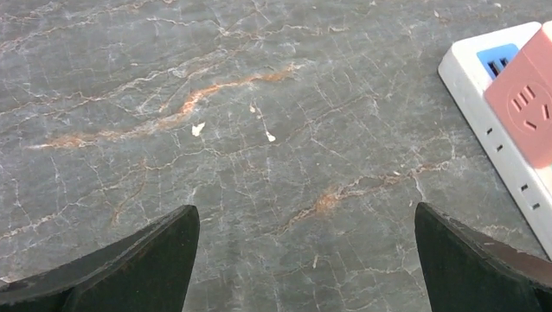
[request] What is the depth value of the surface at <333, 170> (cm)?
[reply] About 23.8 centimetres.
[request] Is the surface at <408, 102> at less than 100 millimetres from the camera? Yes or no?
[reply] No
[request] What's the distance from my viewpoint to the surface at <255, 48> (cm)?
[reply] Approximately 28.0 centimetres.
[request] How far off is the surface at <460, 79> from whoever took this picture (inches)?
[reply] Maybe 9.7 inches.
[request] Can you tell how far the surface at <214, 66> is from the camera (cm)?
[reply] Somewhere near 27.3 centimetres.
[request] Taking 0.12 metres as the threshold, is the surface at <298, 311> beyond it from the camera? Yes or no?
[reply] Yes
